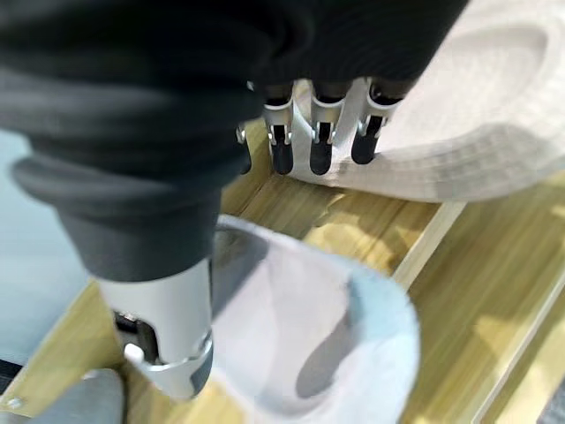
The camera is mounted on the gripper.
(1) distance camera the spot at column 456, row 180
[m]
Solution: 0.134 metres
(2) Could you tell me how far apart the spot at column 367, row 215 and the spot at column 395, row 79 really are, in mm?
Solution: 145 millimetres
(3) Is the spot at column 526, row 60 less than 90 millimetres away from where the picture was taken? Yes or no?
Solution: no
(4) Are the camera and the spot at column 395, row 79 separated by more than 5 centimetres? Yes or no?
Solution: yes
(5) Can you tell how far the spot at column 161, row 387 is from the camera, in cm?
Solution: 8.3 centimetres
